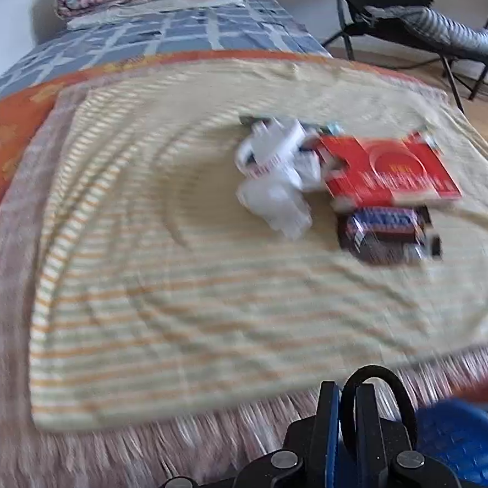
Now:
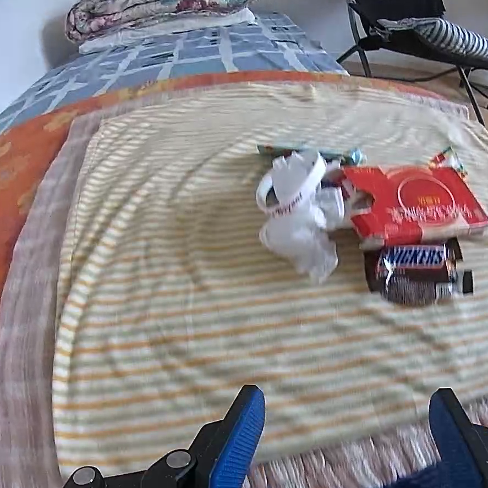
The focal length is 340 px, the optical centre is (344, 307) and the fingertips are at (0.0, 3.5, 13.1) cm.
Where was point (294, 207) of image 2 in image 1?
[272, 168]
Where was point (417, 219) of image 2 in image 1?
[389, 186]
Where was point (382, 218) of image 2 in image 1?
[355, 182]
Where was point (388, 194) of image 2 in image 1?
[362, 161]
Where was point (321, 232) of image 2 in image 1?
[296, 193]
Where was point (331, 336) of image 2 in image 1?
[302, 289]
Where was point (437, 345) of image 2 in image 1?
[405, 303]
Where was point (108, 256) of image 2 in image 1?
[91, 213]
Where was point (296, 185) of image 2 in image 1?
[274, 148]
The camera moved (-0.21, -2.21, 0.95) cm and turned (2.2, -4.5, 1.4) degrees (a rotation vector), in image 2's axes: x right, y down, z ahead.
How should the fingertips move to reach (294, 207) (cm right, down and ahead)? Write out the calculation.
Same point in image 1: (272, 168)
Lens distortion: too large to triangulate
Depth by eye ≈ 23.4 cm
Right of the camera ≈ -3.5 cm
Down from the camera ≈ -7.2 cm
Offset = (right, down, depth) - fingertips = (-3.5, -7.2, 23.4) - (0.0, 3.5, 13.1) = (-3.5, -10.7, 10.3) cm
Between the fingers? no
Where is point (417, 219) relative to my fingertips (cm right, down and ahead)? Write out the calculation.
Same point in image 1: (389, 186)
Lens distortion: too large to triangulate
Depth by eye ≈ 25.9 cm
Right of the camera ≈ 5.8 cm
Down from the camera ≈ -6.9 cm
Offset = (right, down, depth) - fingertips = (5.8, -6.9, 25.9) - (0.0, 3.5, 13.1) = (5.8, -10.4, 12.8) cm
Between the fingers? no
